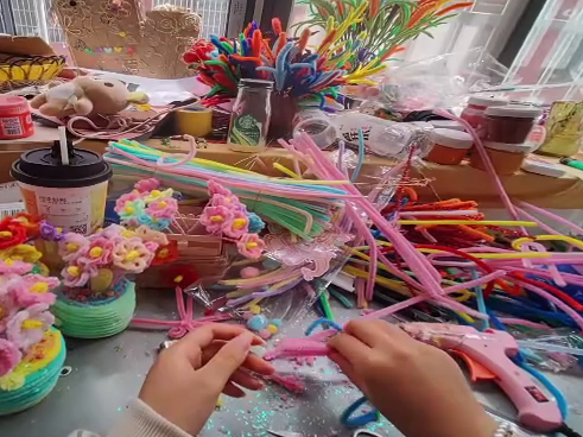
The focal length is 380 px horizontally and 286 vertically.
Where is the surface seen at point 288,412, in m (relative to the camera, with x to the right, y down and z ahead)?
(-0.005, 0.199, 0.310)

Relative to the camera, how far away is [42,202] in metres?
0.308

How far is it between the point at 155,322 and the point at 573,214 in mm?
750

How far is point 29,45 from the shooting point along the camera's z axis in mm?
723

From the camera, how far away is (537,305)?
1.650ft

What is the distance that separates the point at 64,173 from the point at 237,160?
24.3 centimetres

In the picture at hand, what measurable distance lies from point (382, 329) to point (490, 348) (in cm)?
16.5

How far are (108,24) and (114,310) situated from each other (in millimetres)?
1021

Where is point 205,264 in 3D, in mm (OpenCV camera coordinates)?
(-94, 65, 398)

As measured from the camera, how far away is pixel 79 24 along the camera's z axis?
858 millimetres

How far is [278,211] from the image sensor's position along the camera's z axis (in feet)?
1.384

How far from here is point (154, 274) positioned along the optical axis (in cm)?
40.2

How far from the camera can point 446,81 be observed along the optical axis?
0.761 meters

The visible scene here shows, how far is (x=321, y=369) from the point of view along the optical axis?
0.357m

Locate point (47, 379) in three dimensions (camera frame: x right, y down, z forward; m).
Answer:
(-0.173, 0.152, 0.250)

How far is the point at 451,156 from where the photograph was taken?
608 millimetres
